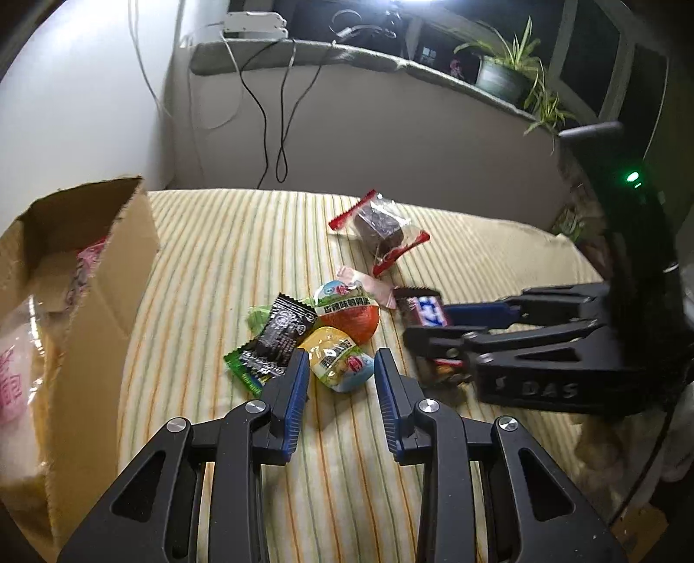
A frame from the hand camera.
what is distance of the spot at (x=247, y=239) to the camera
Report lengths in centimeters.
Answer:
Its depth is about 20.7 centimeters.
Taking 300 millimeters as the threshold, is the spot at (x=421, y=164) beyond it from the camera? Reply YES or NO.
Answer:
YES
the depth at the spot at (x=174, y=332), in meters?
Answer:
Its depth is about 0.140 meters.
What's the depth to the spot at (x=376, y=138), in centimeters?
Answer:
It's roughly 50.6 centimeters from the lens.
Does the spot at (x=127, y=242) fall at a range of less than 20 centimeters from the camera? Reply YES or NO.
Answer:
YES
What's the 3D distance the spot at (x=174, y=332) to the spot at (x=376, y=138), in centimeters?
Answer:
That's roughly 53.6 centimeters.
